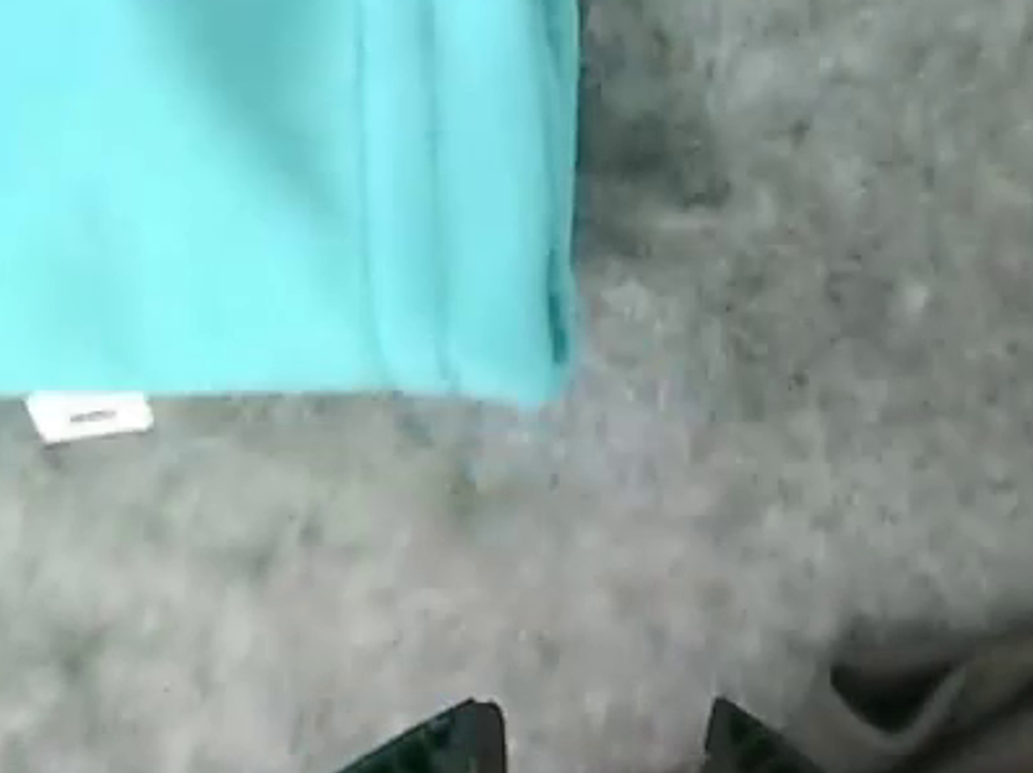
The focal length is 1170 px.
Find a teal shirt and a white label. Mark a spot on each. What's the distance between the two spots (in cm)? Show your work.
Teal shirt: at (170, 157), depth ≈ 11.1 cm
White label: at (66, 417), depth ≈ 14.5 cm
Gap in the image plane ≈ 3.2 cm
Depth gap = 14.5 - 11.1 = 3.4 cm
Distance = √(gap in the image plane² + depth gap²) = √(3.2² + 3.4²) = 4.7 cm
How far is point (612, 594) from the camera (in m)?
0.17
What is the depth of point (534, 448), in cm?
15.7
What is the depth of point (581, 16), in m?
0.14
